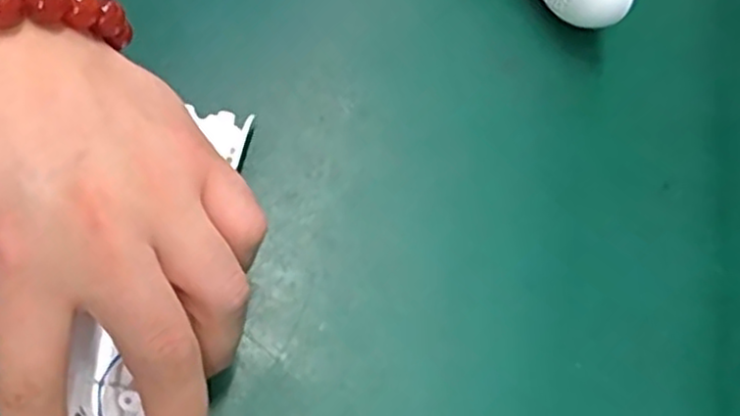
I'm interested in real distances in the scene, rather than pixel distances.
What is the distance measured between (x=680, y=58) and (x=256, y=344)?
0.858ft

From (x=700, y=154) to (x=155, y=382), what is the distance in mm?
262

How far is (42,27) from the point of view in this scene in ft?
0.732

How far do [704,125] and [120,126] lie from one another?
10.66 inches

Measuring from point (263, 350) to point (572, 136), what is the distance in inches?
6.80

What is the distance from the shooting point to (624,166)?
347 mm

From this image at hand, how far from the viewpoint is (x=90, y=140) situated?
8.43 inches

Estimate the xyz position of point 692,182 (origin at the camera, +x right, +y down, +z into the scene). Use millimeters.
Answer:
(136, -12, 340)

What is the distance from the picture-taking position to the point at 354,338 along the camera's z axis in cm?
29.8

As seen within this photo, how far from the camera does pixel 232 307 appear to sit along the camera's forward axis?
8.80 inches

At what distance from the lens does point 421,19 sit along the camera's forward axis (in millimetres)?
357

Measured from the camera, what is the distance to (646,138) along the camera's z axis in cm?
36.0

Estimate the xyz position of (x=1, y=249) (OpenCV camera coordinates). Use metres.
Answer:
(-0.105, 0.012, 0.196)

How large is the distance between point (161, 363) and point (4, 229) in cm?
5.9

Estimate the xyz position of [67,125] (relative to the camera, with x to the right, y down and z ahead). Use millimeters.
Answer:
(-93, -25, 213)

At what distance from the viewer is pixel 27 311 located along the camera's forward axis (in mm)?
198

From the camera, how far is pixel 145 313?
0.673ft

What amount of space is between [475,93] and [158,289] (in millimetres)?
189
